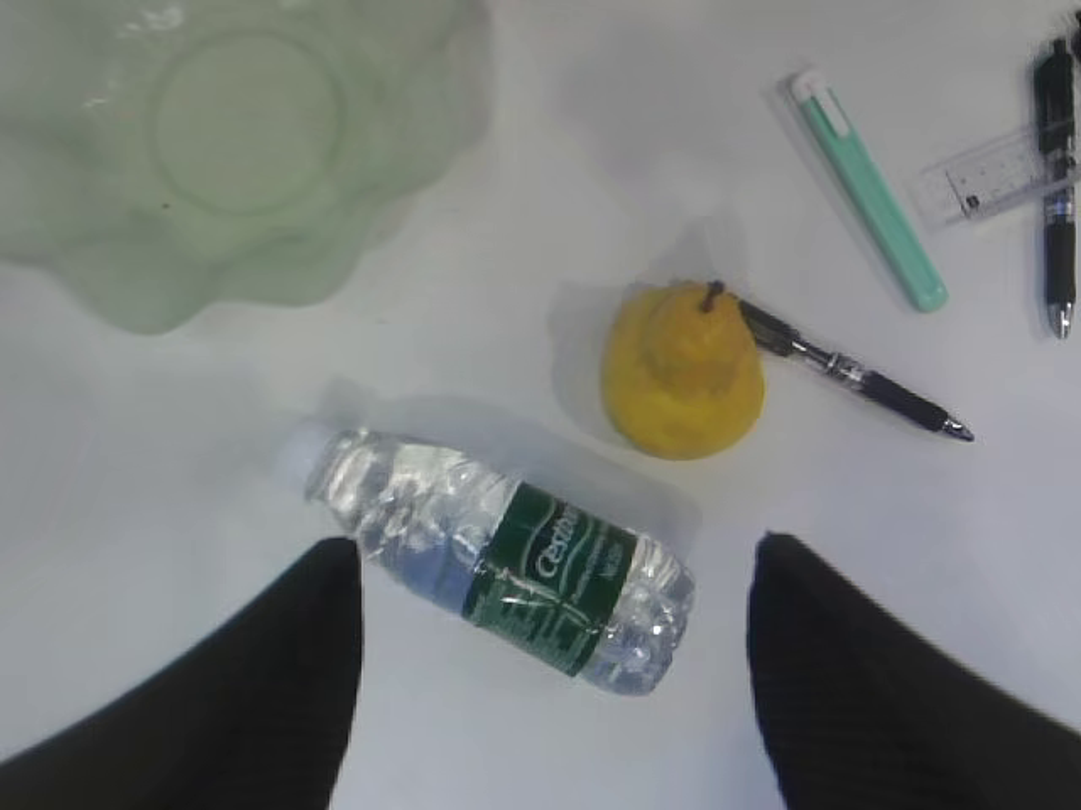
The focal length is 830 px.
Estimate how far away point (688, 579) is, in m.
0.328
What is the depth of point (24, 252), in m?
0.338
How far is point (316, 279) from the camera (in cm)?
38.2
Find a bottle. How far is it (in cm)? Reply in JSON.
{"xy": [583, 591], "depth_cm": 31.2}
